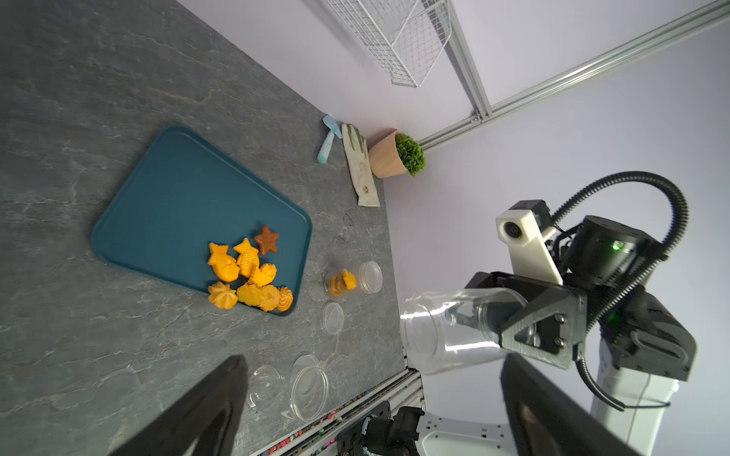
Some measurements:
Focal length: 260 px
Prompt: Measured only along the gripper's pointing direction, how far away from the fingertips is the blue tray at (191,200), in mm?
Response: 301 mm.

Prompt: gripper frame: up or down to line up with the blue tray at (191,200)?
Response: Down.

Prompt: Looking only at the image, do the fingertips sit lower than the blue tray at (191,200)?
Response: Yes.

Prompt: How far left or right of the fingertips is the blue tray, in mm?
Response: Left by 268 mm.

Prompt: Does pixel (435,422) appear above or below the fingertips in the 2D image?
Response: Below.

